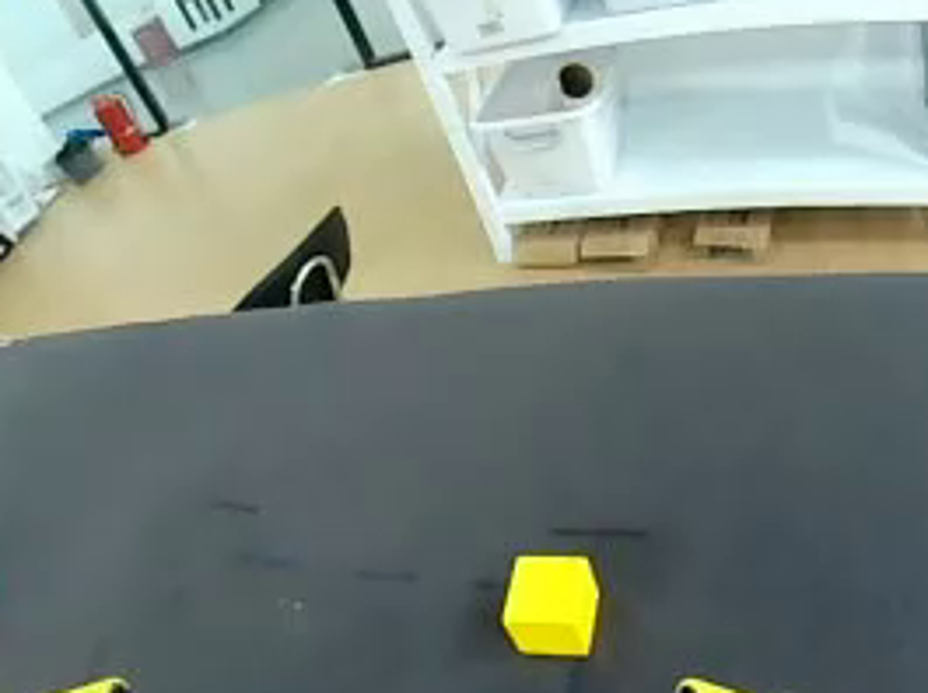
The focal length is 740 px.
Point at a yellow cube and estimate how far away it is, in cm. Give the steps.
Pixel: (551, 614)
Edges: (506, 607), (597, 607)
Size in pixels = 597 - 506 = 91 px
Actual size ~ 3.6 cm
Depth = focal length * actual size / size in pixels = 740 * 3.6 / 91 = 29.3 cm
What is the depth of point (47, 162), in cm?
454.1
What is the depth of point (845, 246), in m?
1.417
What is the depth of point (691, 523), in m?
0.310
